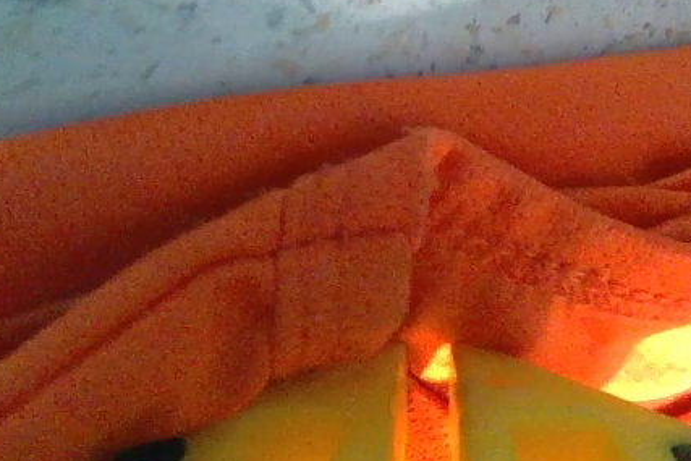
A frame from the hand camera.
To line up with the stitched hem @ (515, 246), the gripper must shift right.
